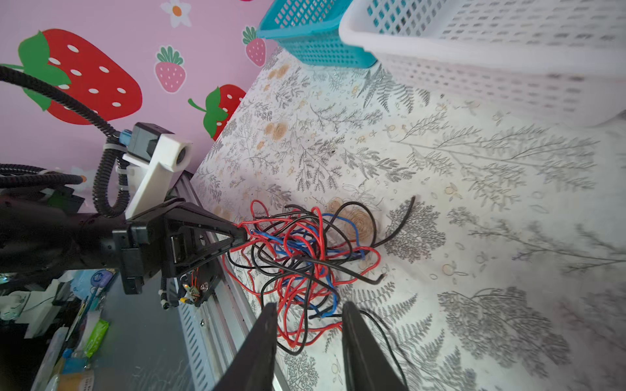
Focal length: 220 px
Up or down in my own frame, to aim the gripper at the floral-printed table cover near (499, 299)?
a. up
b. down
b

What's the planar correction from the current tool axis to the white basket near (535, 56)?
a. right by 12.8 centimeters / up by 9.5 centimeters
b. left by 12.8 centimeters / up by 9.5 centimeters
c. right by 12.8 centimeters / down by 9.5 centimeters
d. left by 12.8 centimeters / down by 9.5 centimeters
a

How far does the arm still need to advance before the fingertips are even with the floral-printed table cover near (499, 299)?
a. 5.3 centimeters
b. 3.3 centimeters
a

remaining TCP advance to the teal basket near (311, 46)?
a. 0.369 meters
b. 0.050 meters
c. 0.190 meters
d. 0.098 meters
a

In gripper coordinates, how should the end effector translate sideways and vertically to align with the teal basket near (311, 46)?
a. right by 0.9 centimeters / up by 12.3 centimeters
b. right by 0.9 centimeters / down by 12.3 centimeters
a

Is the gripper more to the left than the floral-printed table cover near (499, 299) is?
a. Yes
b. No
a

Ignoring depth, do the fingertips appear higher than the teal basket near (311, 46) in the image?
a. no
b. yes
a

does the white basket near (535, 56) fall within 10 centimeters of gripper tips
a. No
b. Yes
a

